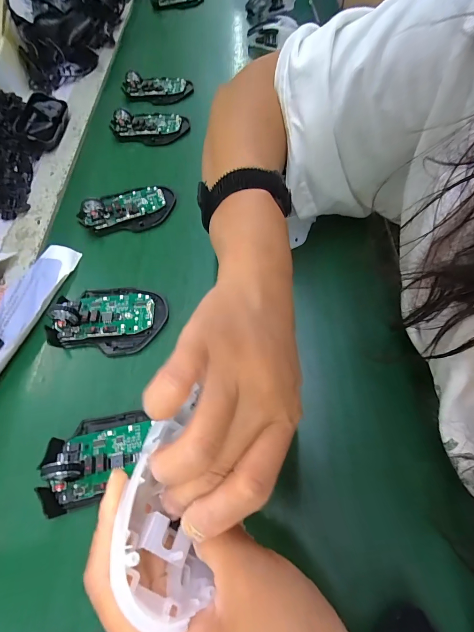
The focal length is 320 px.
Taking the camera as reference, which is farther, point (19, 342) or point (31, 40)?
point (31, 40)

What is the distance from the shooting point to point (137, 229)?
0.381 metres

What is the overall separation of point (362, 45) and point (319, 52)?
0.100ft

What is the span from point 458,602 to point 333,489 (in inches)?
3.74

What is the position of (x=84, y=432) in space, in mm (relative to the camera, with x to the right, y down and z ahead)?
(-128, 98, 267)

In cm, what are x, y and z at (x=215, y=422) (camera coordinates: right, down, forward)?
(-0.9, 4.4, 13.1)

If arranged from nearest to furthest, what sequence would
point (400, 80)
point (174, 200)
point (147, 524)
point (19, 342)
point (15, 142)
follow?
point (147, 524) < point (400, 80) < point (19, 342) < point (174, 200) < point (15, 142)

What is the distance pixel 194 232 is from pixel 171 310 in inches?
4.41

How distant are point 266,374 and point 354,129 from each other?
0.673ft

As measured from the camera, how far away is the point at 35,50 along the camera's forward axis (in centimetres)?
58.9

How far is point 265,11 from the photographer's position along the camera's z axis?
2.217ft

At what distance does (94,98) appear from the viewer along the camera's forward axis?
570 mm

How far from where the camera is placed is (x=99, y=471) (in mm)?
242

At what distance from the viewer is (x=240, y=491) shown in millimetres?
125

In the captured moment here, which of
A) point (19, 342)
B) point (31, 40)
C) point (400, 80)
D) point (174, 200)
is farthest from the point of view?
point (31, 40)

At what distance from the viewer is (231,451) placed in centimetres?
13.5

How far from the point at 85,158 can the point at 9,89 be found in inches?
8.12

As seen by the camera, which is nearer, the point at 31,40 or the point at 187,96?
the point at 187,96

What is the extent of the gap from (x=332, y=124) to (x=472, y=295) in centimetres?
16.0

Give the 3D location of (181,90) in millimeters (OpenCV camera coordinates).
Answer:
(-92, -375, 530)

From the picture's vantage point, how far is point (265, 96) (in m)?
0.267

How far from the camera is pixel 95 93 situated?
0.574 m

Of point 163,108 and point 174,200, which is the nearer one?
point 174,200
